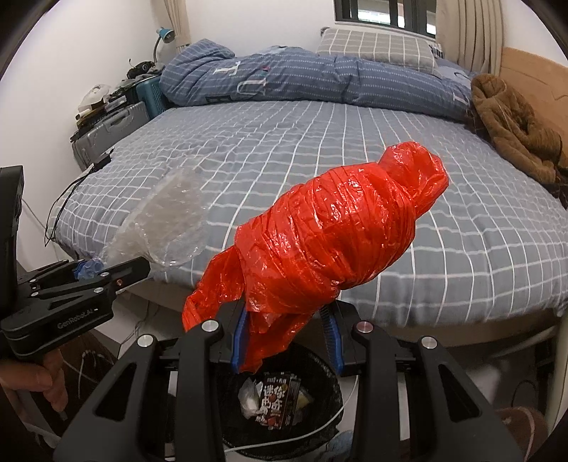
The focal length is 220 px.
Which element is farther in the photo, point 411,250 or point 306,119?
point 306,119

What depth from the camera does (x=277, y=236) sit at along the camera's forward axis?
8.7cm

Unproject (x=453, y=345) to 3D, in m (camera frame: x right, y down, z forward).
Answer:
(0.377, 0.261, 0.345)

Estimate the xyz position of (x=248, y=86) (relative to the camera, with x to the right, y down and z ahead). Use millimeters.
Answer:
(-184, -659, 823)

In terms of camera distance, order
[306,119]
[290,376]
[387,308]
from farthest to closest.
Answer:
[306,119], [290,376], [387,308]

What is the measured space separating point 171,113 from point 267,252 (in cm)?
122.9

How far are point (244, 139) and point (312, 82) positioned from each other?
494 mm

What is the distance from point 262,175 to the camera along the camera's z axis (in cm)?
37.6

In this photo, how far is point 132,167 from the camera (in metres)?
0.46

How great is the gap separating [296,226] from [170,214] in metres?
0.11

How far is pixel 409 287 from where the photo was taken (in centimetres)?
22.3

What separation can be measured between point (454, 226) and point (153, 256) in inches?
14.76

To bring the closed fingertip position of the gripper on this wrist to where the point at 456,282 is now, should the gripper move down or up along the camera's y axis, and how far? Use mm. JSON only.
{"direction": "down", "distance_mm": 28}

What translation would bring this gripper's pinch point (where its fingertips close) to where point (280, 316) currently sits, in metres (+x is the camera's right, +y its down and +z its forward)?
(-0.005, 0.001, -0.037)

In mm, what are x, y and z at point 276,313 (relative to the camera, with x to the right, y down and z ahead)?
(-5, 34, 87)

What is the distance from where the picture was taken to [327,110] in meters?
0.72

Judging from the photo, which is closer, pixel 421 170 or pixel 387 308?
pixel 421 170

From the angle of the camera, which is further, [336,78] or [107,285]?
[336,78]

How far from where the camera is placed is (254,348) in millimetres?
97

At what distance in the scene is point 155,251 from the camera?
0.14 meters

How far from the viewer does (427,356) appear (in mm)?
54

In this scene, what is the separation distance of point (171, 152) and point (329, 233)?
1.894 feet

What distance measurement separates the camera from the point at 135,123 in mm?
851

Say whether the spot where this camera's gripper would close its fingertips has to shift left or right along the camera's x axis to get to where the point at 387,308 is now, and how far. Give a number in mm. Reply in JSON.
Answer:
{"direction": "right", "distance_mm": 115}

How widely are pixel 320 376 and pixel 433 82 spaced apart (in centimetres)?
113.1

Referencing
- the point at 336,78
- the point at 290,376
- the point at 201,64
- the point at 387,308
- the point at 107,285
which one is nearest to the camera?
the point at 107,285

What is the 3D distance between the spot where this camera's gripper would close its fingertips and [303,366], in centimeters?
41.1
